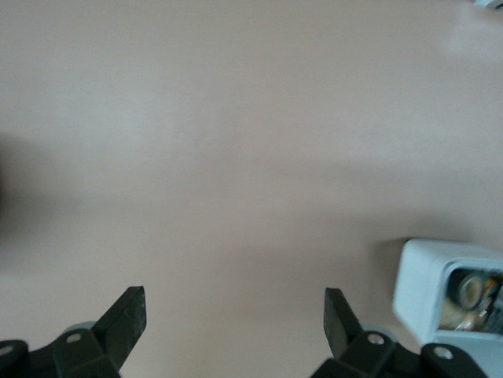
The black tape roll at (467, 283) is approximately 4.9 cm in width.
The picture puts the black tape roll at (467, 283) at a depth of 43.3 cm.
